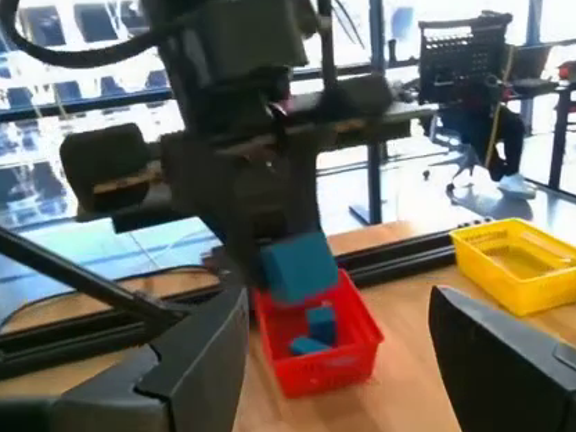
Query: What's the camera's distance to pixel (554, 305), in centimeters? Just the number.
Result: 51.7
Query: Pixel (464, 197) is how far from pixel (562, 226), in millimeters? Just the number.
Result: 716
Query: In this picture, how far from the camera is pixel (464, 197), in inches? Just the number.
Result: 125.2
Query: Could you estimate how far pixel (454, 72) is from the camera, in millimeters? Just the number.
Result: 2492
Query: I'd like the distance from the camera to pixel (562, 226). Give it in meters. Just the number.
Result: 2.595
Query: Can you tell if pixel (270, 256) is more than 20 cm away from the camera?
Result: Yes
